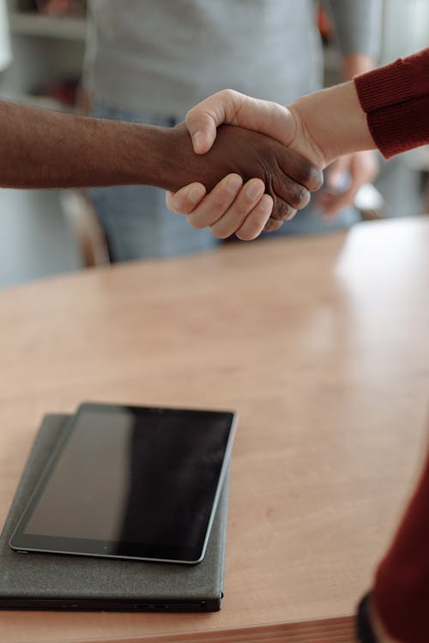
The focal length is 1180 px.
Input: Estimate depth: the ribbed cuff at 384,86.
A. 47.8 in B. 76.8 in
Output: A
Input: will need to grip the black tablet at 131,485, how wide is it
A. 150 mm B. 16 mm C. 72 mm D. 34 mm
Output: A
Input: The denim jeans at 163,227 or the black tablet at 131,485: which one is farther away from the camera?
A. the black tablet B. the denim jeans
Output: B
